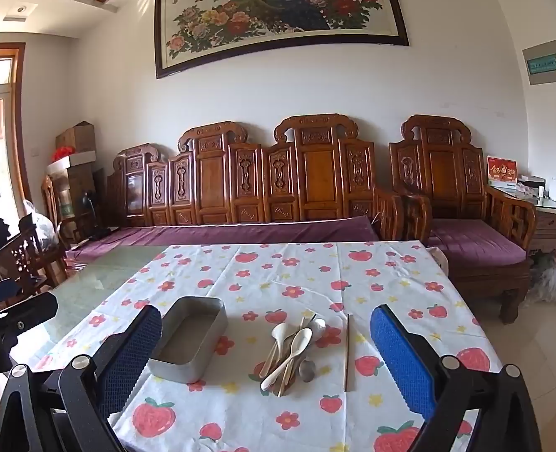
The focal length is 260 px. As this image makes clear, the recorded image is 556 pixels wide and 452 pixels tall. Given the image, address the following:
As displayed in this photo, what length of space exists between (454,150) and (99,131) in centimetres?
280.5

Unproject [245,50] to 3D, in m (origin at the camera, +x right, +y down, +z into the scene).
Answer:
(-0.203, -1.174, 1.413)

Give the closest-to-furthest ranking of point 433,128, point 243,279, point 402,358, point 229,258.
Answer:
point 402,358, point 243,279, point 229,258, point 433,128

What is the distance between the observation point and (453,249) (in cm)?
91.4

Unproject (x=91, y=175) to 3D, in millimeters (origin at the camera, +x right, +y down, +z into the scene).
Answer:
(-1611, -461, 1772)

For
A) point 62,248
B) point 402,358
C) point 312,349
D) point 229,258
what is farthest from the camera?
point 62,248

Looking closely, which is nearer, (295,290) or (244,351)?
(244,351)

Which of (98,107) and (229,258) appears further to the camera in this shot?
(98,107)

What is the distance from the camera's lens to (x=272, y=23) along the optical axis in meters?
1.31

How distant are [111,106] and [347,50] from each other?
6.308 ft

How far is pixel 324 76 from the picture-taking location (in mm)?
1404

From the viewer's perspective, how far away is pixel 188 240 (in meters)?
1.39

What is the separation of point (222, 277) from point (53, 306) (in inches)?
21.76

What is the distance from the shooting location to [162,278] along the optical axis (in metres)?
0.76

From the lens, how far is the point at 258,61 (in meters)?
1.44

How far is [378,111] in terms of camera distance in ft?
4.61

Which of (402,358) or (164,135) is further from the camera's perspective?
(164,135)

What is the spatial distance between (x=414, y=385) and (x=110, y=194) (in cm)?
234.9

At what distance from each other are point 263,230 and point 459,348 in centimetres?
117.1

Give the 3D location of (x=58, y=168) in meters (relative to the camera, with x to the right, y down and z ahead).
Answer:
(-1.802, -0.509, 1.505)

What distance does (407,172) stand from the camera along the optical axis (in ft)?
4.59

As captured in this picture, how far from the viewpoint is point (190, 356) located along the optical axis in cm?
43.8

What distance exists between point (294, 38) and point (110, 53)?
167.0 centimetres
